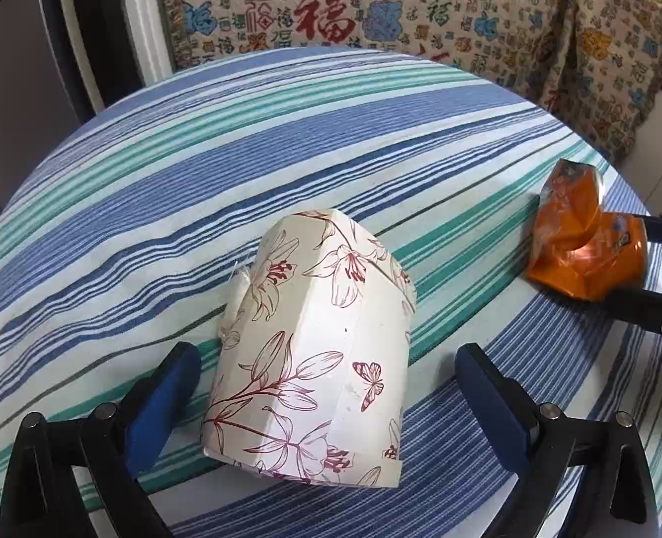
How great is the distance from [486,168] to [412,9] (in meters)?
0.521

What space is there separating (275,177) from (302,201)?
0.028 metres

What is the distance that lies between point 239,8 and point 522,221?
0.569 m

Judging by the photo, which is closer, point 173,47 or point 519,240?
point 519,240

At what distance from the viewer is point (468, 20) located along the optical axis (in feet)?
1.514

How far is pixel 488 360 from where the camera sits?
0.093 meters

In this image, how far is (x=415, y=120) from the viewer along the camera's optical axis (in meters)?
0.229

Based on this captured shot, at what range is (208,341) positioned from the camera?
120 millimetres

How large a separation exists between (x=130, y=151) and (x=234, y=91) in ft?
0.396

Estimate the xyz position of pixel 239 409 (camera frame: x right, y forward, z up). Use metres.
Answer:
(-0.024, 0.072, -0.038)

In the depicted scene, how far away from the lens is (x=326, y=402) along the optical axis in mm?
75

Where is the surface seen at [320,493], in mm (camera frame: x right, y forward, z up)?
(-3, 89, -82)

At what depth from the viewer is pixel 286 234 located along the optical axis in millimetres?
98

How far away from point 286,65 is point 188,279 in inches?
11.62

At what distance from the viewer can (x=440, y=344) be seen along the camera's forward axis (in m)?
0.124

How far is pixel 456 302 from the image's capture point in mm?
135

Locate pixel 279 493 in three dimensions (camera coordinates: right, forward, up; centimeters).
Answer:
(-1.8, 8.8, -8.3)

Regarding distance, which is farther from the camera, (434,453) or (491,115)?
(491,115)

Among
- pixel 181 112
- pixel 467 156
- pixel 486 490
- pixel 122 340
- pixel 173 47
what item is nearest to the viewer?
pixel 486 490

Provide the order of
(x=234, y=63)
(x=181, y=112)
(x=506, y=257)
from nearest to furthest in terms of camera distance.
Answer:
(x=506, y=257), (x=181, y=112), (x=234, y=63)

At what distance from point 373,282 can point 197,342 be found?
7.9cm

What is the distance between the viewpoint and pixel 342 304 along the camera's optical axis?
0.087 meters

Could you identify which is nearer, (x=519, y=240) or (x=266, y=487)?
(x=266, y=487)
